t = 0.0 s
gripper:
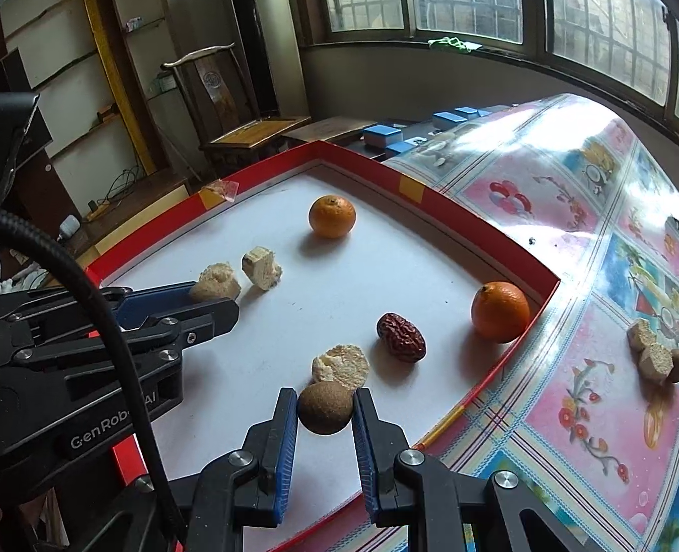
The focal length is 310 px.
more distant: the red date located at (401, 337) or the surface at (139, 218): surface at (139, 218)
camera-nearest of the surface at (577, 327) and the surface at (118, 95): surface at (577, 327)
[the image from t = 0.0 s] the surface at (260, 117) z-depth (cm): 160.3
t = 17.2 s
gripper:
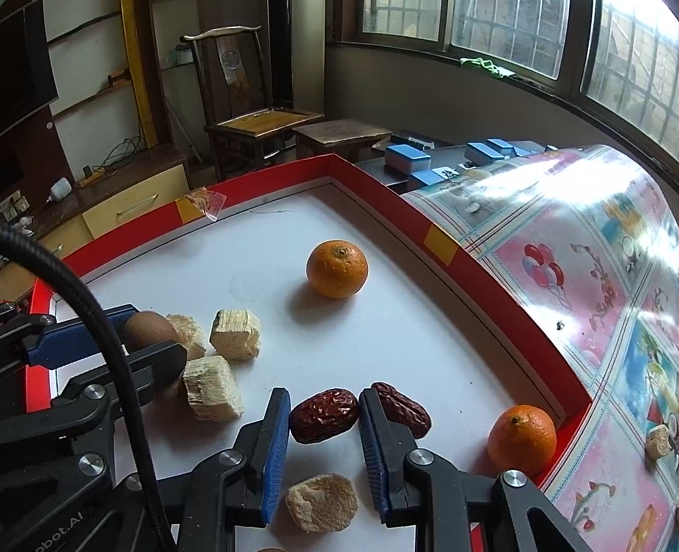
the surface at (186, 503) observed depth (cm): 5.0
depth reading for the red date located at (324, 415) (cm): 10.6
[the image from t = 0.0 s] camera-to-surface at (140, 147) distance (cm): 145.7
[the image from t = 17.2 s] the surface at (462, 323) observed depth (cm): 17.6
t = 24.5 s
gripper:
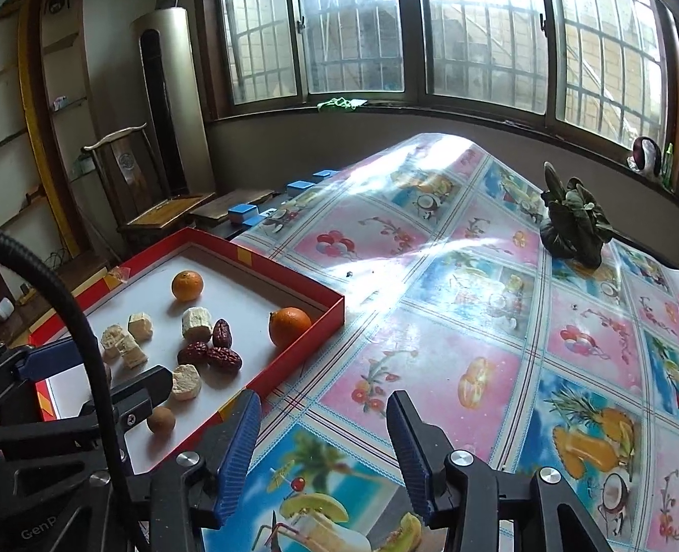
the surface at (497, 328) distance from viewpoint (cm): 26.2
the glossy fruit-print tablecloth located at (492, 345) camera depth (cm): 24.5
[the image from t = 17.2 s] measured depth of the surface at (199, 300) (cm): 17.1
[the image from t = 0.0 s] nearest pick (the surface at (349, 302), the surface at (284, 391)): surface at (284, 391)
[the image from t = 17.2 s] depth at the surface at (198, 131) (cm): 158.5
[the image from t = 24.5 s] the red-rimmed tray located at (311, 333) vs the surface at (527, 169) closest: red-rimmed tray located at (311, 333)
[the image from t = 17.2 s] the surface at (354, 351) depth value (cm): 15.6
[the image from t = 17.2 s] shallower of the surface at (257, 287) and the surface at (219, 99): surface at (257, 287)
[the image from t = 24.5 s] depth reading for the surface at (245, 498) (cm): 14.7
